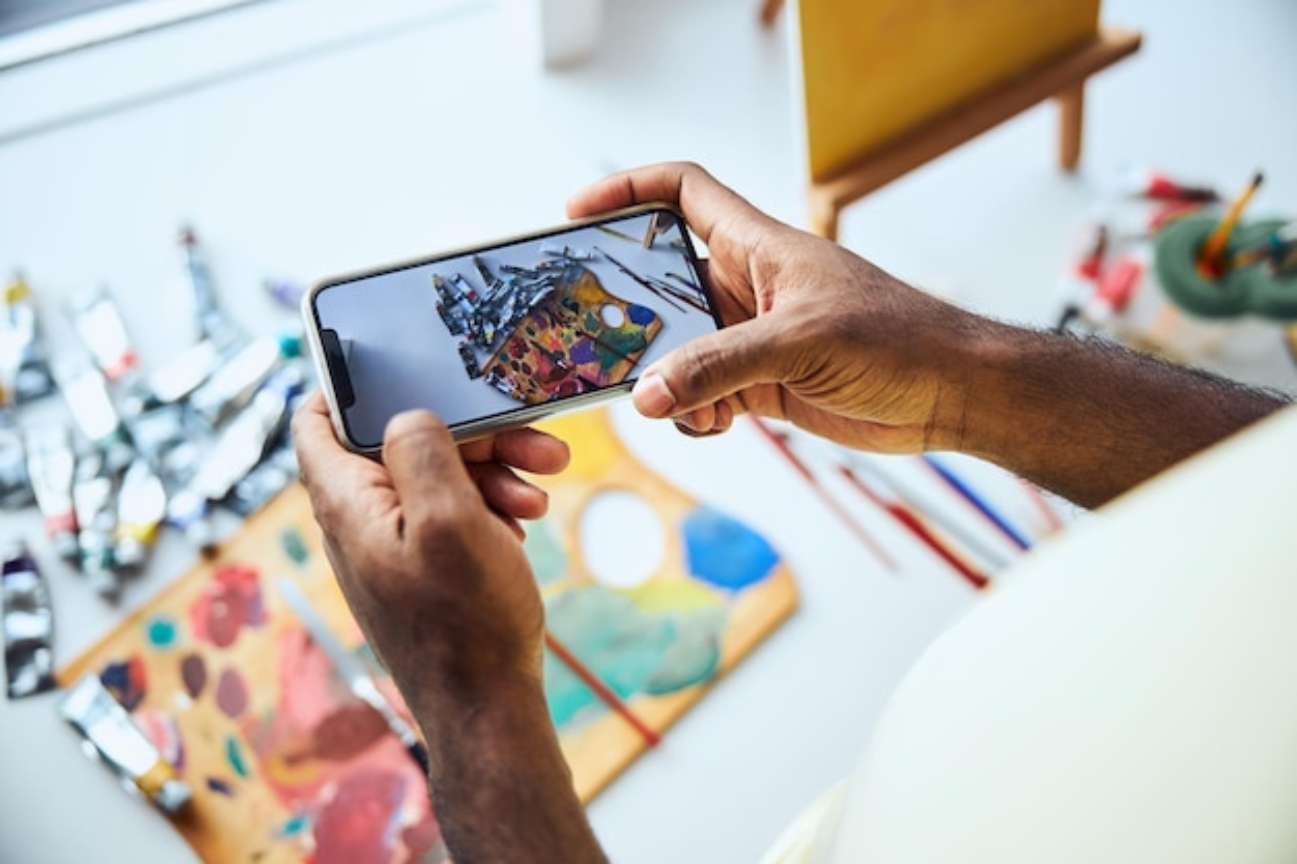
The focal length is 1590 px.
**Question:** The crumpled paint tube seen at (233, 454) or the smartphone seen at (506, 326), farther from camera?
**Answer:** the crumpled paint tube

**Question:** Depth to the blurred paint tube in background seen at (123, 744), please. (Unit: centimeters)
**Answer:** 70.4 cm

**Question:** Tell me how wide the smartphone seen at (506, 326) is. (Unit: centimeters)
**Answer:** 7.1 cm

